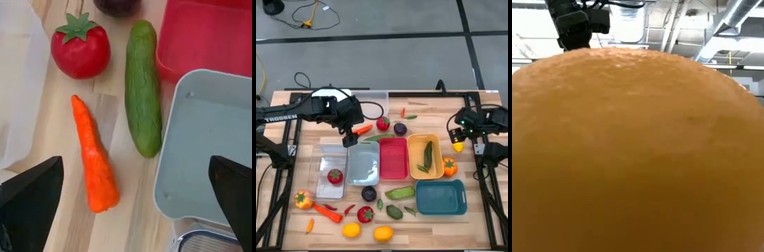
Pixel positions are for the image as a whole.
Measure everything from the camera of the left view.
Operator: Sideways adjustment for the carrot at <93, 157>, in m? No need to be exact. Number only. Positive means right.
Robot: -0.04
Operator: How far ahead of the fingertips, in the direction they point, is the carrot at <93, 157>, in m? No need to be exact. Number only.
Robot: 0.14
